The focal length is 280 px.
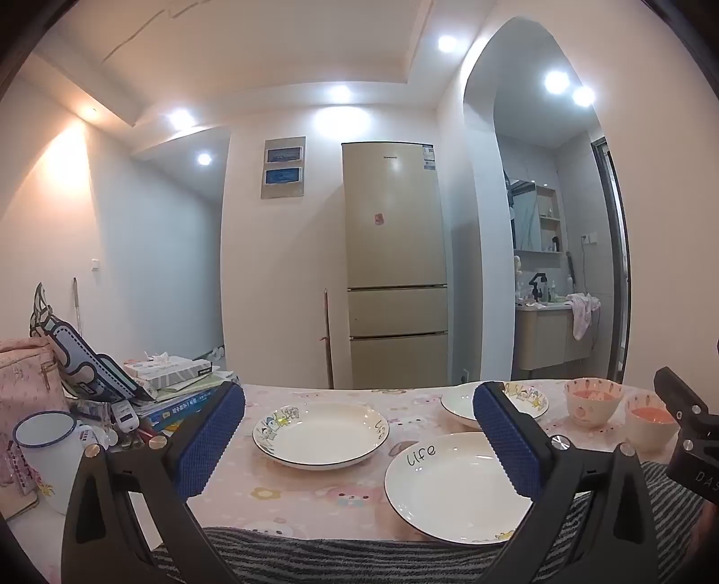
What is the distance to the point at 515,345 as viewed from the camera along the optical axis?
163.4 cm

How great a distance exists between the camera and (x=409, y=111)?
6.118ft

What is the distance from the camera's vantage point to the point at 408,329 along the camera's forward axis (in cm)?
141.1

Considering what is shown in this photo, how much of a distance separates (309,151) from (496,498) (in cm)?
218.8

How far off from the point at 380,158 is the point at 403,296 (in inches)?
30.15

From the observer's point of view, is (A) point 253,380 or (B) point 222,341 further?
(B) point 222,341

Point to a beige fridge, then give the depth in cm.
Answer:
(396, 269), 139.7 cm

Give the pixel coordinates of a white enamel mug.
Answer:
(46, 454)

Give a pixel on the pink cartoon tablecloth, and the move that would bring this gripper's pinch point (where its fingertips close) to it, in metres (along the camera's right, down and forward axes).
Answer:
(287, 499), offset (-0.081, 0.189, 0.119)

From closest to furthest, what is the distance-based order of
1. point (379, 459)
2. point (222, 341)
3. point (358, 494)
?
point (358, 494)
point (379, 459)
point (222, 341)

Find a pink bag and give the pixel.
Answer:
(27, 382)

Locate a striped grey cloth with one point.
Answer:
[341,552]

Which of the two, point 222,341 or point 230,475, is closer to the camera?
point 230,475

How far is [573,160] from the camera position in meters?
1.669

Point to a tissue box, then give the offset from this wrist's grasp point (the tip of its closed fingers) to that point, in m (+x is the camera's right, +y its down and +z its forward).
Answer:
[168,369], offset (-0.413, 0.109, 0.352)

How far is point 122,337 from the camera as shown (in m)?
1.898

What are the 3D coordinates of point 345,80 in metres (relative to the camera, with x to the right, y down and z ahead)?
(-0.096, -1.636, 1.538)

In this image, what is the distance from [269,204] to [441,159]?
1.371 m

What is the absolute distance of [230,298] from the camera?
6.098 feet

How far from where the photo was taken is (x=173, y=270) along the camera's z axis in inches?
109.63

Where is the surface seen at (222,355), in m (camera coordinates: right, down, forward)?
(-2.104, 0.807, 3.847)

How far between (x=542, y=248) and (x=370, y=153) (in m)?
1.627

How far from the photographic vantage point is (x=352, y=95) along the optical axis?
5.682 feet
